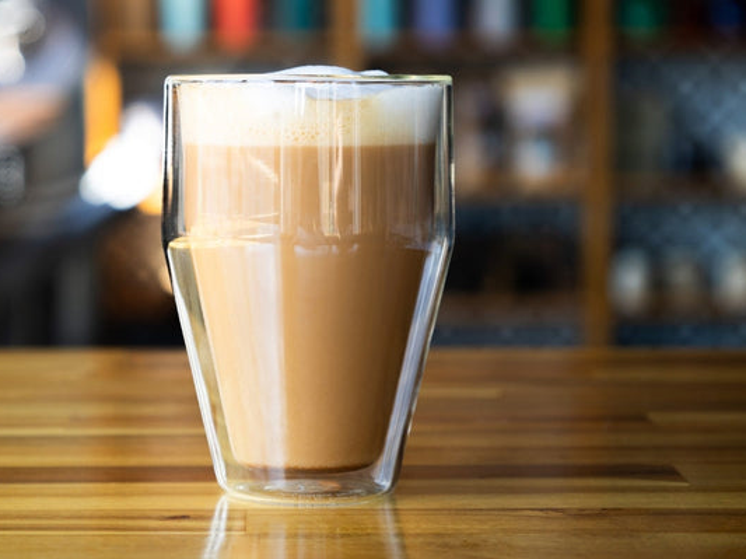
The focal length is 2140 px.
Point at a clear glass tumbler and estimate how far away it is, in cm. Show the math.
Position in the image: (305, 268)
Endpoints: (305, 499), (310, 79)
Size in pixels = sqrt((310 - 305)**2 + (499 - 79)**2) = 420 px
True size ~ 12.5 cm
Distance from the camera = focal length * true size / size in pixels = 2140 * 12.5 / 420 = 63.7 cm
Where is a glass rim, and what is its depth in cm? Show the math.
Position in the image: (314, 79)
Endpoints: (165, 79), (451, 79)
Size in pixels = 451 - 165 = 286 px
True size ~ 8.4 cm
Distance from the camera = focal length * true size / size in pixels = 2140 * 8.4 / 286 = 62.9 cm
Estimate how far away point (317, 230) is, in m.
0.632
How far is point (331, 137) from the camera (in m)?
0.631
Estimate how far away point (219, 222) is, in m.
0.637
